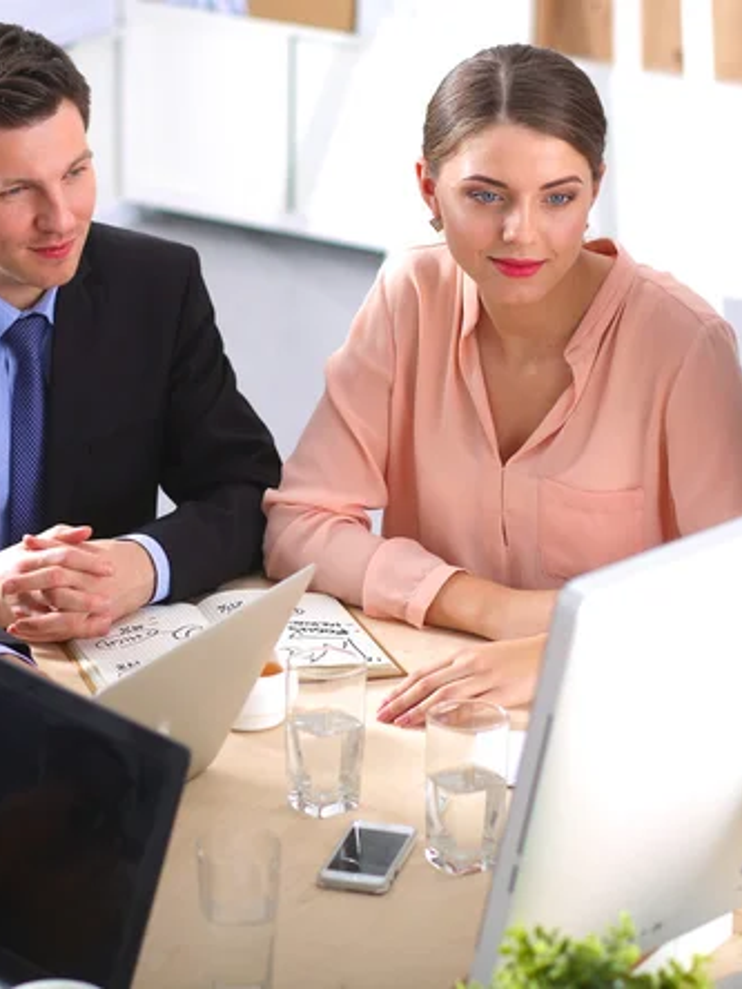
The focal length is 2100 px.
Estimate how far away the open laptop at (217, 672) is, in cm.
194.2
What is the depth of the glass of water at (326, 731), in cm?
209.0
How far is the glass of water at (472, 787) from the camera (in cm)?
201.0
